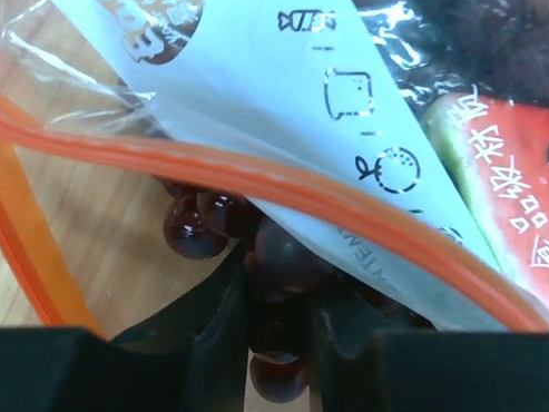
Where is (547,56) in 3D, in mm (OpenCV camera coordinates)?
(70, -38, 105)

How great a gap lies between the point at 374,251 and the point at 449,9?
0.189ft

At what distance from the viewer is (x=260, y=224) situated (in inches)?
4.25

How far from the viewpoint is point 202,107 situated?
0.286 feet

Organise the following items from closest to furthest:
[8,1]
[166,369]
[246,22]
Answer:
[166,369] < [246,22] < [8,1]

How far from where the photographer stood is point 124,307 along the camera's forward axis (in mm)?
152

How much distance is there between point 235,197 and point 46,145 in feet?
0.146

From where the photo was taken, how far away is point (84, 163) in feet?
0.466

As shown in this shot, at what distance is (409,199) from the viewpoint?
8.3 centimetres

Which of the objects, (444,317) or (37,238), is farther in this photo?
(37,238)

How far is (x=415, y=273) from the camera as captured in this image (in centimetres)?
8.7

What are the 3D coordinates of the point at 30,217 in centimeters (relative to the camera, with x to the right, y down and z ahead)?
(-7.4, 0.4, 13.5)

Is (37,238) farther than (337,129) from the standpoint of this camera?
Yes

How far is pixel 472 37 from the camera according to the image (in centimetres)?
9.6

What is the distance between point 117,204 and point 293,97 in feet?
0.288

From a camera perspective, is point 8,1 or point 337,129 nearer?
point 337,129

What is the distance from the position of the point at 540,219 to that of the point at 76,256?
135 millimetres

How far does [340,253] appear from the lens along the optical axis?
90 millimetres

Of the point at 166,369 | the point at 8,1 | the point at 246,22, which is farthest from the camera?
the point at 8,1

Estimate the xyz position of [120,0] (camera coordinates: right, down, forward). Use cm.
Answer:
(-3.0, -4.0, 8.4)

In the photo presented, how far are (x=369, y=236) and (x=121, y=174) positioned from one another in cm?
9.5

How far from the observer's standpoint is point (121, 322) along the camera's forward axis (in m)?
0.153

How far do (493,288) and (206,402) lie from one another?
0.183ft
